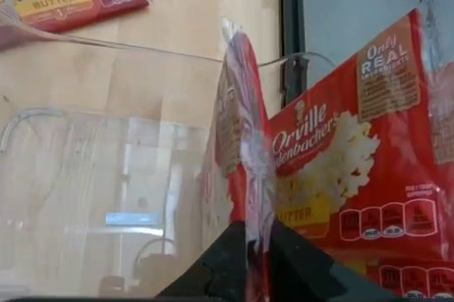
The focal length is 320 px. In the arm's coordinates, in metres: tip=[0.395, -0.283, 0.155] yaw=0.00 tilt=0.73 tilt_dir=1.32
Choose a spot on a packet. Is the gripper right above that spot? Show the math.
Packet: pixel (237, 176)
Going straight down, the gripper lands at: (193, 265)
Offset right in the picture: about -0.007 m (as if seen from straight overhead; perspective puts the point's pixel right of the landing spot)
Offset up in the picture: about 0.018 m
Picture right, in the arm's axes = (cos(yaw), sin(yaw)) = (cos(0.00), sin(0.00)) = (1.000, 0.000)
Picture up, in the arm's axes = (-sin(yaw), cos(yaw)) = (0.000, 1.000)
Move = offset right * picture right + offset up * picture up = -0.007 * (1.000, 0.000) + 0.018 * (0.000, 1.000) = (-0.007, 0.018) m
Target = tip + move = (0.395, -0.283) + (-0.007, 0.018) = (0.388, -0.265) m
Length of the move = sqrt((-0.007)^2 + 0.018^2) = 0.019 m
Lined up (within 0.02 m)? 0.019 < 0.02, so yes
